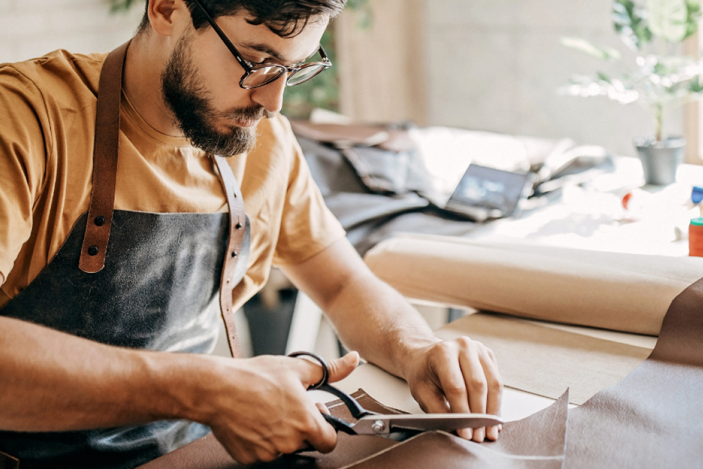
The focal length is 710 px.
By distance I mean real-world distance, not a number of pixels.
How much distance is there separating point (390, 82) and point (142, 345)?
2.64 meters

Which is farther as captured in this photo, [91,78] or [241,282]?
[241,282]

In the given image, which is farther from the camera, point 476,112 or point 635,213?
point 476,112

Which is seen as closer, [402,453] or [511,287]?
[402,453]

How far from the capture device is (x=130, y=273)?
105 centimetres

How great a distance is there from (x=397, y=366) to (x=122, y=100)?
1.88 feet

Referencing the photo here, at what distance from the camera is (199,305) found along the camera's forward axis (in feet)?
3.89

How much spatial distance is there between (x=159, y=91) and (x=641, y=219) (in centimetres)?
126

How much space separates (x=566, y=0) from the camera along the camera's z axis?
2.89 metres

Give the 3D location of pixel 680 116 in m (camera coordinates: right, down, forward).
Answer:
(1.21, -0.44, 2.59)

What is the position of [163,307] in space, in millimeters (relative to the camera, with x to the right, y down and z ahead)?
(-294, 114, 1106)

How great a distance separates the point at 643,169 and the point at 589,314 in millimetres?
1112

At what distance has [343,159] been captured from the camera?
233 centimetres

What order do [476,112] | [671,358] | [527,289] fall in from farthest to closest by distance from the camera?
[476,112] > [527,289] > [671,358]

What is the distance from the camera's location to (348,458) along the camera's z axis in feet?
2.64

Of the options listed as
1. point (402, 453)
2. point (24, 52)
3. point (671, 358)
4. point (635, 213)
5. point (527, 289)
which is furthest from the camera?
point (24, 52)

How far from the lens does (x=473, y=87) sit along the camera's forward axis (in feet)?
10.8

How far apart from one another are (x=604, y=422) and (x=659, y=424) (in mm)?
60

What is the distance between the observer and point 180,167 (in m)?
1.11

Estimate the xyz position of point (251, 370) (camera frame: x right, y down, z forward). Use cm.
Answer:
(-11, 16, 81)

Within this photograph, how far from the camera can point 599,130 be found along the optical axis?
9.55 ft

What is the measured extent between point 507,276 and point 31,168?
2.43ft

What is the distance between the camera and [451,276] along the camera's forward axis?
1233 mm
